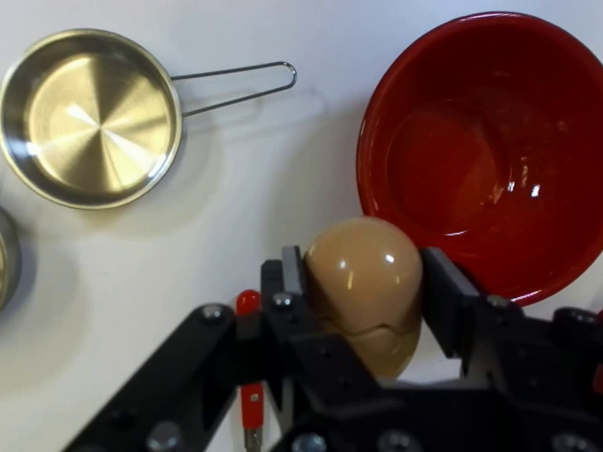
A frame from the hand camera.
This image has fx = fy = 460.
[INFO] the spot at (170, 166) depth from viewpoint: 265 millimetres
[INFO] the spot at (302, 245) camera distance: 304 millimetres
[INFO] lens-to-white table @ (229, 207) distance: 295 millimetres
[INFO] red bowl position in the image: (493, 150)
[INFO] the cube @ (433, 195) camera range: cube not visible
